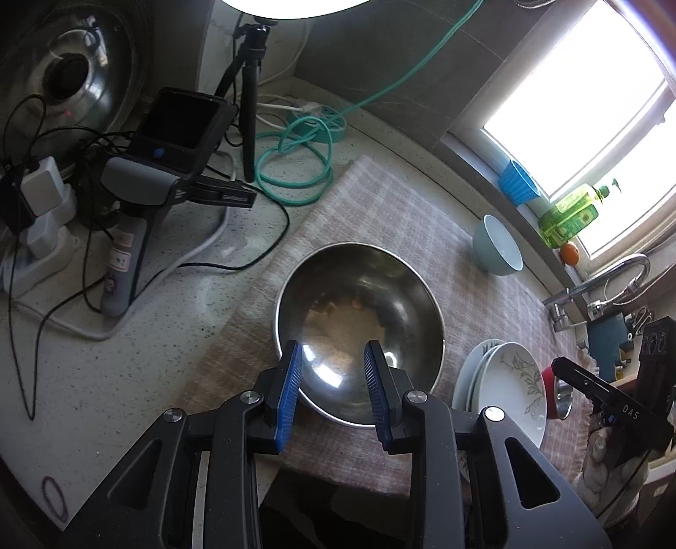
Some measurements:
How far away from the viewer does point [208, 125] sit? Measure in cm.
17.6

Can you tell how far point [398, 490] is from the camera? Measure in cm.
19.6

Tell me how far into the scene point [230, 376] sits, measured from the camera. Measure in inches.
7.7

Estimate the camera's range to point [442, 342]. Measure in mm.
203

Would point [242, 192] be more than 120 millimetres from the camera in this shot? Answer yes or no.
Yes.

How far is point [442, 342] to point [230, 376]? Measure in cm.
18.2

